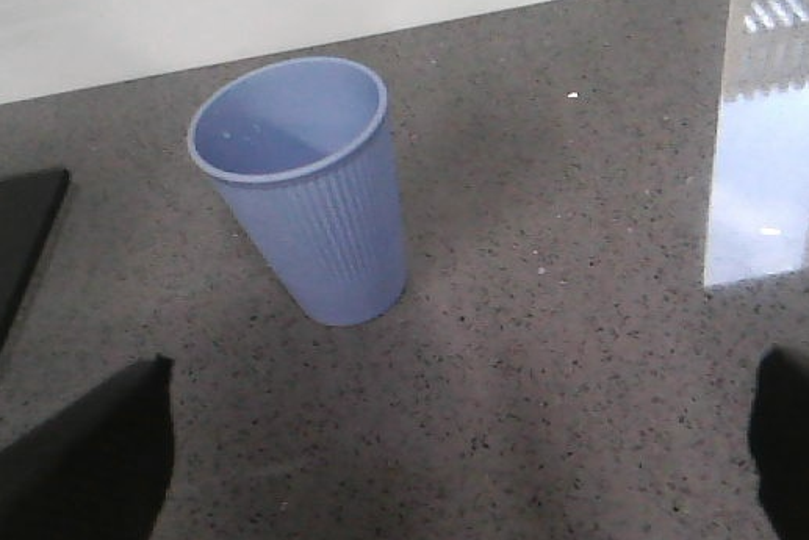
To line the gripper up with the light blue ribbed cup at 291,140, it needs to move 3.1 inches to the left.
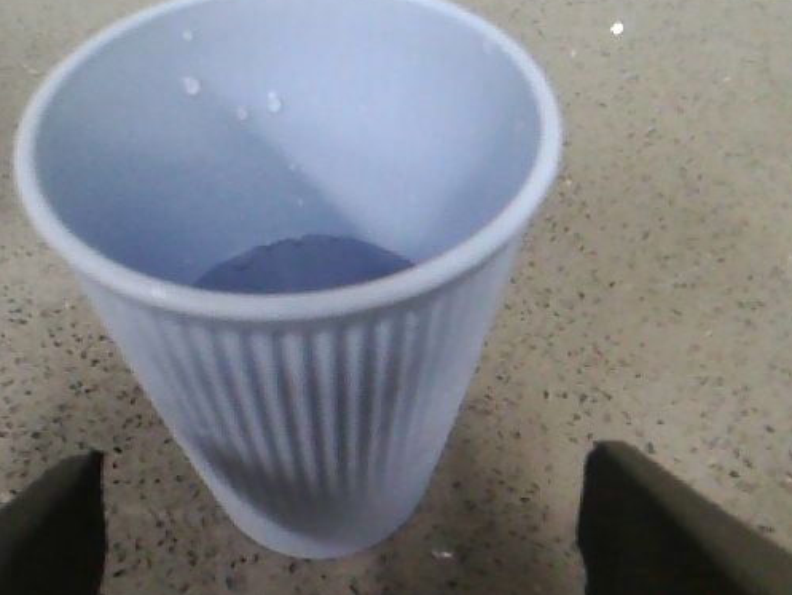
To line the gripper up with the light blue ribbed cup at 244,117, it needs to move 0.8 inches to the left.
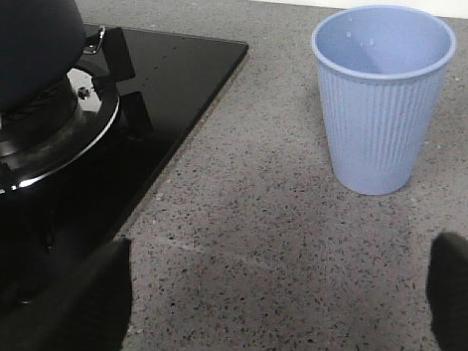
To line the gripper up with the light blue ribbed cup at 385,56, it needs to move 2.7 inches to the right.
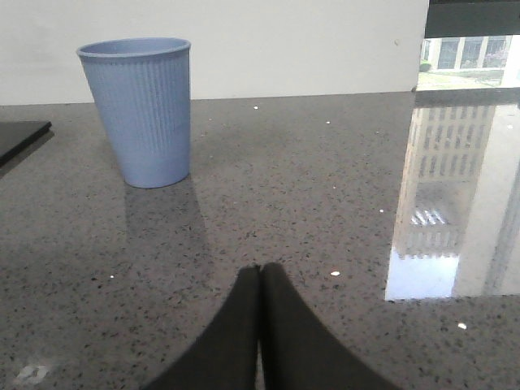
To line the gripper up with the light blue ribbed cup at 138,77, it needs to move 3.2 inches to the left.
